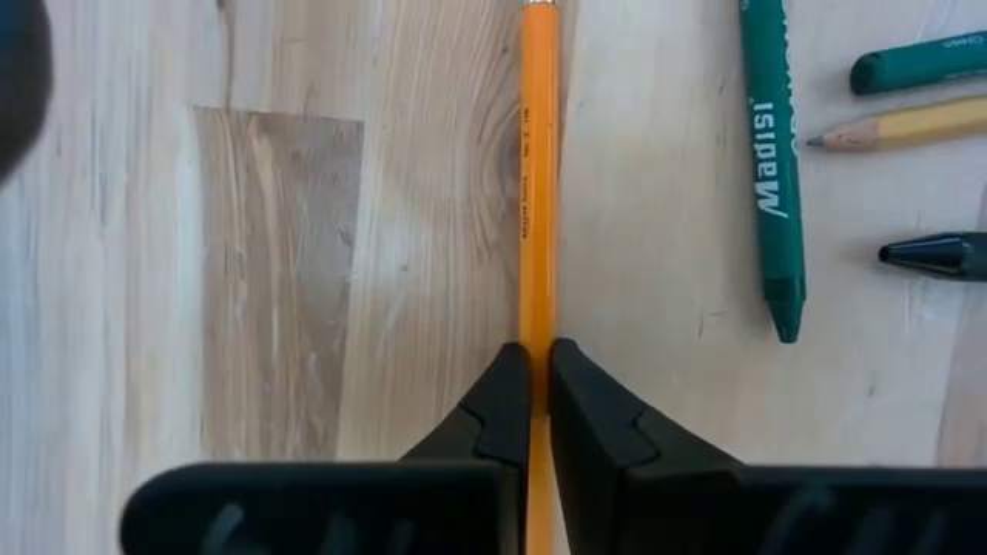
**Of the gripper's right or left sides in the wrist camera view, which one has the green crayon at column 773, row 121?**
Right

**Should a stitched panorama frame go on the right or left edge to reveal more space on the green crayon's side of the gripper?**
Right

